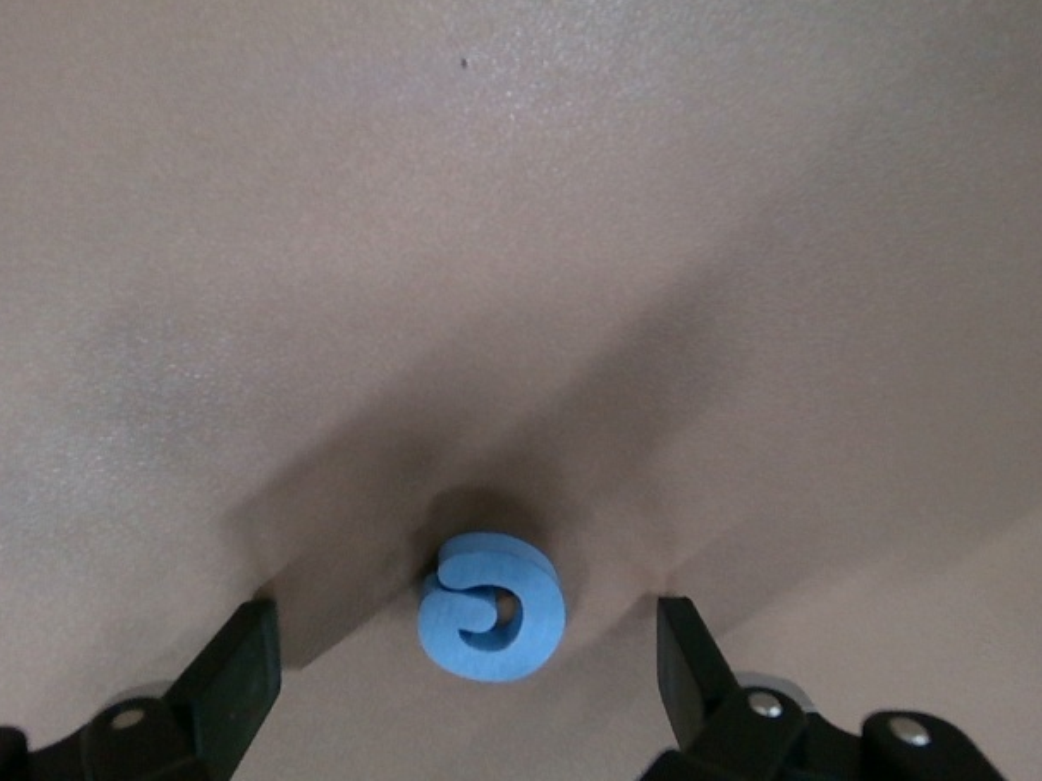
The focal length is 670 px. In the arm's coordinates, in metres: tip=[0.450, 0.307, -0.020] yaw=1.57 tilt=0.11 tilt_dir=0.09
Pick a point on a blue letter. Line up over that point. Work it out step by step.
Blue letter: at (490, 604)
Going straight down, the gripper lands at: (467, 613)
Gap right in the picture ≈ 0.006 m
Gap up in the picture ≈ 0.015 m
Picture right, in the arm's axes = (cos(yaw), sin(yaw)) = (cos(1.57), sin(1.57)) = (0.001, 1.000)
Picture up, in the arm's axes = (-sin(yaw), cos(yaw)) = (-1.000, 0.001)
Move = gap right · picture right + gap up · picture up = 0.006 · (0.001, 1.000) + 0.015 · (-1.000, 0.001) = (-0.015, 0.006) m
Target = tip + move = (0.450, 0.307) + (-0.015, 0.006) = (0.435, 0.313) m
Length of the move = √((-0.015)² + 0.006²) = 0.016 m
Lined up before the move (within 0.02 m)? 0.016 < 0.02, so yes
